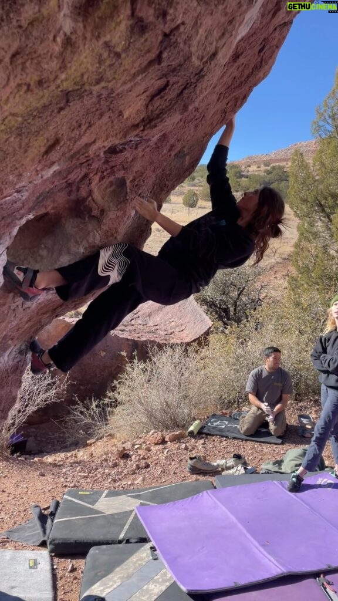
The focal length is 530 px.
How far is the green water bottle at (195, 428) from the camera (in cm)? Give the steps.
Opposite edges: (200, 420), (189, 436)
Actual span ≈ 26.6 cm
Apparent span = √((200 − 189)² + (436 − 420)²) = 19 px
Distance = focal length × actual span / apparent span = 530 × 26.6 / 19 = 742.0 cm
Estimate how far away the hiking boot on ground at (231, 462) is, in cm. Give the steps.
Opposite edges: (217, 465), (245, 458)
Actual span ≈ 33.7 cm
Apparent span = √((245 − 217)² + (465 − 458)²) = 29 px
Distance = focal length × actual span / apparent span = 530 × 33.7 / 29 = 615.9 cm
